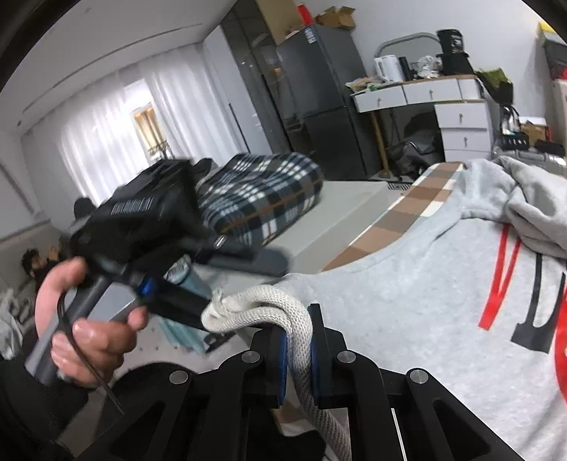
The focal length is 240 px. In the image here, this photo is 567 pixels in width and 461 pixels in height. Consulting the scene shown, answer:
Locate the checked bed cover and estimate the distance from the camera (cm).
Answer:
(409, 202), 39.6 cm

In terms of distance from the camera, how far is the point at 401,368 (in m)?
0.151

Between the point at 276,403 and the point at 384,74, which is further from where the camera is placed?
the point at 384,74

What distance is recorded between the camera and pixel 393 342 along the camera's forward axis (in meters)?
0.176

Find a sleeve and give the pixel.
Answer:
[550,213]

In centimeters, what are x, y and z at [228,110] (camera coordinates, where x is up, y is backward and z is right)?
(158.0, -276.2, -73.4)

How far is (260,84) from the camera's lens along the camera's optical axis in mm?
2158

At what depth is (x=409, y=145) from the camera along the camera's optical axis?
1409 millimetres

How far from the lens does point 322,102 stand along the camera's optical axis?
5.422 ft

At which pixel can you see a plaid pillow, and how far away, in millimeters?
(264, 198), 337 millimeters

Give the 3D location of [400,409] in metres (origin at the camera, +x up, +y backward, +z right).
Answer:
(-0.059, -0.054, 0.038)

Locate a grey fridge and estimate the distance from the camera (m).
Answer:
[321, 110], 1.711 m

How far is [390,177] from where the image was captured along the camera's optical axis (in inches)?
65.82

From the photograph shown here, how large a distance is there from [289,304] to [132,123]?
3096 mm

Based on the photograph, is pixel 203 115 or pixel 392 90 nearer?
pixel 392 90

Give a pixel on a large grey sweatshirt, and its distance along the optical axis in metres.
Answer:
(424, 289), 0.209 metres

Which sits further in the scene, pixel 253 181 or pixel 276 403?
pixel 253 181

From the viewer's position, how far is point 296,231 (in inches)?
14.24

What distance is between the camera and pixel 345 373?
67 mm

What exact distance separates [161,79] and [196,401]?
11.236ft

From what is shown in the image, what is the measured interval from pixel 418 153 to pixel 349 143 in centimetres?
55.2

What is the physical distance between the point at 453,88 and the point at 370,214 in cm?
126.2
